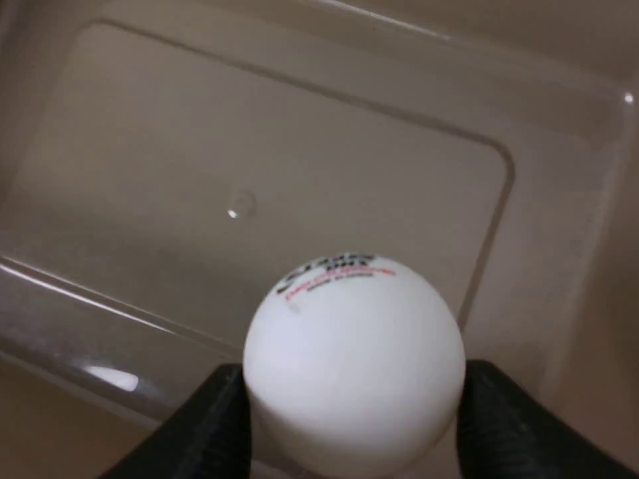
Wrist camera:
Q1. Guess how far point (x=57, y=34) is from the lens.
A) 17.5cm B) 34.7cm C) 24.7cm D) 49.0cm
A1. C) 24.7cm

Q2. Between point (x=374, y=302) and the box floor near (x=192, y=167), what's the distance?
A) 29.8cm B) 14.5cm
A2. B) 14.5cm

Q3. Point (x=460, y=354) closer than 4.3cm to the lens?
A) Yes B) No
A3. B) No

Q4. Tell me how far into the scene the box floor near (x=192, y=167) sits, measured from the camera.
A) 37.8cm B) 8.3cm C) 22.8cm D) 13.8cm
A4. C) 22.8cm

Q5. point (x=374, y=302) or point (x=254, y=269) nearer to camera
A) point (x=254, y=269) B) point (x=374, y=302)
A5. B) point (x=374, y=302)

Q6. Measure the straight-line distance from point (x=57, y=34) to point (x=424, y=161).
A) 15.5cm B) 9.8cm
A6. A) 15.5cm

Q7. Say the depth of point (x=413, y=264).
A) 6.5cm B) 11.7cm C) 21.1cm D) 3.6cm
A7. C) 21.1cm

